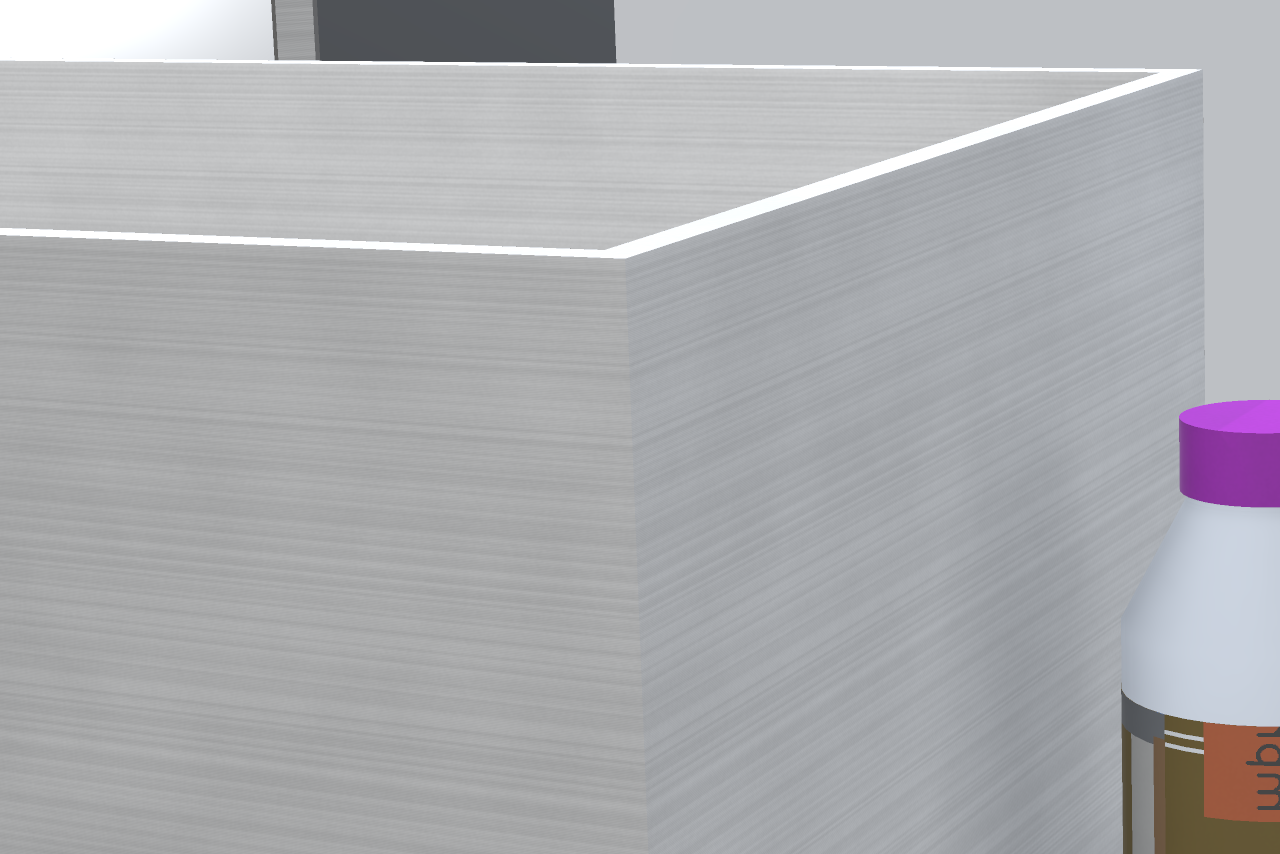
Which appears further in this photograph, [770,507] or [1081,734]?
[1081,734]

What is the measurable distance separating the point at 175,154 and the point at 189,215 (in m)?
0.015

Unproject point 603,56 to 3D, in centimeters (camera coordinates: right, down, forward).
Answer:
(-2.2, -22.4, 211.9)

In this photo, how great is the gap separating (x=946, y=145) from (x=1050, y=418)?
0.067 meters

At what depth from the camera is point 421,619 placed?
0.518 meters

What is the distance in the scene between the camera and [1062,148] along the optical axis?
0.646m

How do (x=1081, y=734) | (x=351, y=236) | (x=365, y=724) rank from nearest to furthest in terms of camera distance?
(x=365, y=724) < (x=1081, y=734) < (x=351, y=236)

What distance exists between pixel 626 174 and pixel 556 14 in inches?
53.16

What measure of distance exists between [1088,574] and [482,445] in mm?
199

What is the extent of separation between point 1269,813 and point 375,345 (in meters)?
0.188

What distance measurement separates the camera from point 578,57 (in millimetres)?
2117

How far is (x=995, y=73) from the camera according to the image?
28.79 inches

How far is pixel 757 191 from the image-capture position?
76.2 cm

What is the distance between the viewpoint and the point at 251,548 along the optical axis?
0.530 metres

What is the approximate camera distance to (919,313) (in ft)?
1.933

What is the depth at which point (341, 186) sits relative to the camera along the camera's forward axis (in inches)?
31.87

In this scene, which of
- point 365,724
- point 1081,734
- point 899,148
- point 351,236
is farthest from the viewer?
point 351,236

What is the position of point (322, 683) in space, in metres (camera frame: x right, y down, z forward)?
(-0.048, 0.039, 0.529)

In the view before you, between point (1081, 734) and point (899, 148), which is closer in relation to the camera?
point (1081, 734)

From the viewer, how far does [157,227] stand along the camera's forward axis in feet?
2.740

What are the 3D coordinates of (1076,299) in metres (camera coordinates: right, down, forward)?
(0.082, -0.024, 0.658)

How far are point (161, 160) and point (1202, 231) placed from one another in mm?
255
